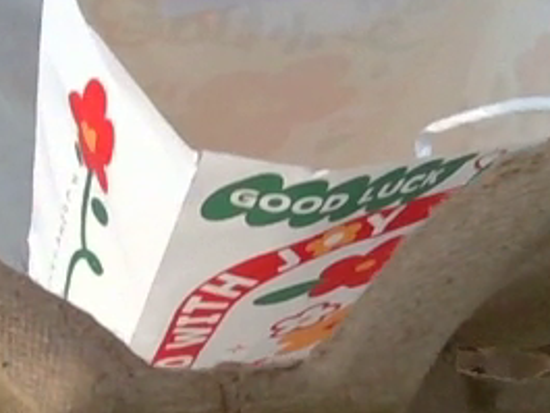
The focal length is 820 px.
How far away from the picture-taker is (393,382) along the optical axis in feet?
0.218

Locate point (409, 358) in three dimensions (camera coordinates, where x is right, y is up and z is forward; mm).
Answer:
(11, -12, 67)

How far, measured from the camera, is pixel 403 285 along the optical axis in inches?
2.65

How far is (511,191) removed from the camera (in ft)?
0.225

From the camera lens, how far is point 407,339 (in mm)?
66

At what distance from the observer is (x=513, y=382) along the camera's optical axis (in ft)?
0.358

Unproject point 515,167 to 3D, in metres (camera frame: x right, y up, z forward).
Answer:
(0.020, 0.003, 0.070)

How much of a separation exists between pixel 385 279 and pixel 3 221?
1.533 ft

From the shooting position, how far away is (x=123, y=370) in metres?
0.064

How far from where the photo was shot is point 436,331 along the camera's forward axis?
67 mm

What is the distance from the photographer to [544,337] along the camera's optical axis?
0.340 ft

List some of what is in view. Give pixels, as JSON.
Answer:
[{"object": "bag", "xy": [295, 36]}]
